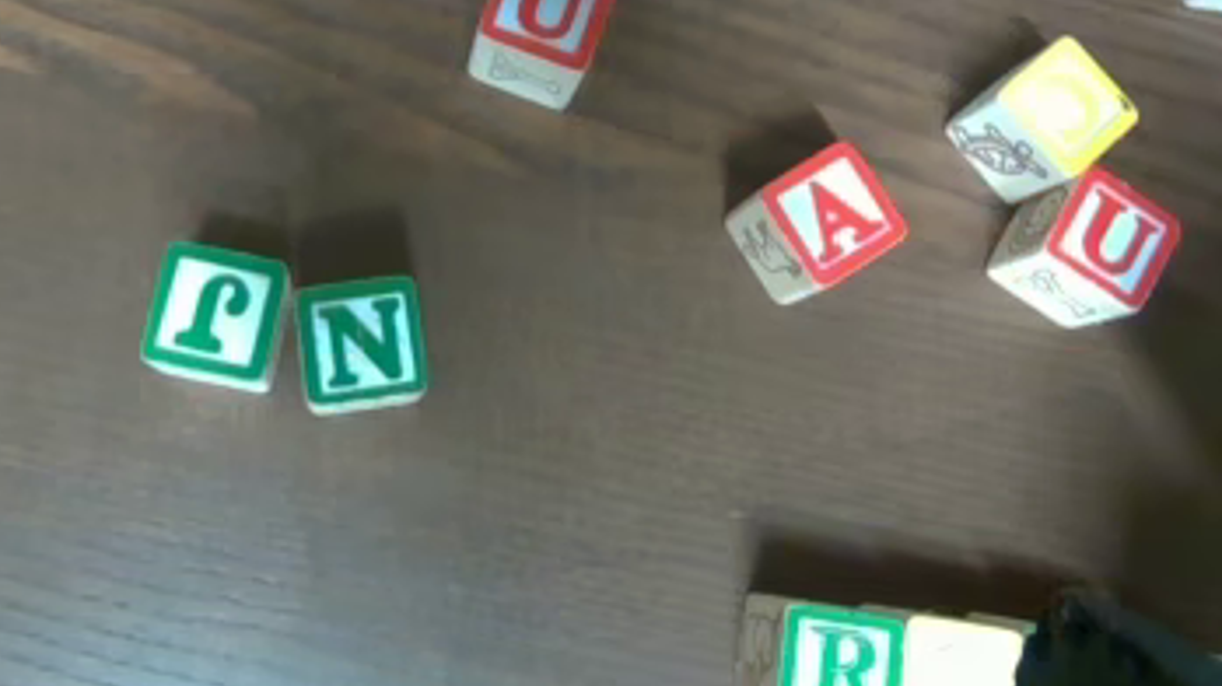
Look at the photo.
Vertical direction in the photo, the green-edged cube at <817, 652> to the green-faced cube at <218, 302>: up.
Horizontal move in the image needed to bring the green-edged cube at <817, 652> to the green-faced cube at <218, 302>: left.
